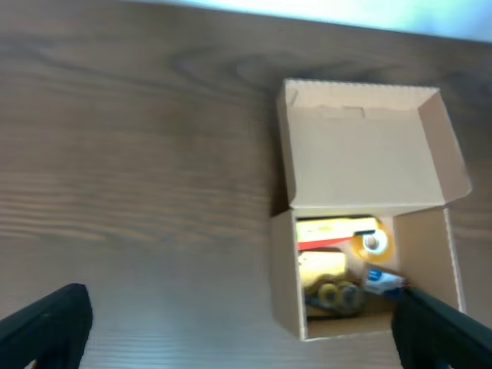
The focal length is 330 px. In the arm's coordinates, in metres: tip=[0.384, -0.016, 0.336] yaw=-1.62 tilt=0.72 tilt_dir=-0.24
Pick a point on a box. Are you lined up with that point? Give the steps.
Box: pixel (372, 157)
Going straight down, the gripper lands at: (192, 275)
Offset right in the picture ≈ 0.203 m
Offset up in the picture ≈ 0.141 m
Picture right, in the arm's axes = (cos(yaw), sin(yaw)) = (cos(-1.62), sin(-1.62)) = (-0.049, -0.999)
Picture up, in the arm's axes = (-sin(yaw), cos(yaw)) = (0.999, -0.049)
Move = offset right × picture right + offset up × picture up = 0.203 × (-0.049, -0.999) + 0.141 × (0.999, -0.049) = (0.131, -0.210) m
New position = tip + move = (0.384, -0.016) + (0.131, -0.210) = (0.515, -0.226) m
Length of the move = √(0.131² + (-0.210)²) = 0.248 m
Lined up (within 0.02 m)? 0.248 ≥ 0.02, so no
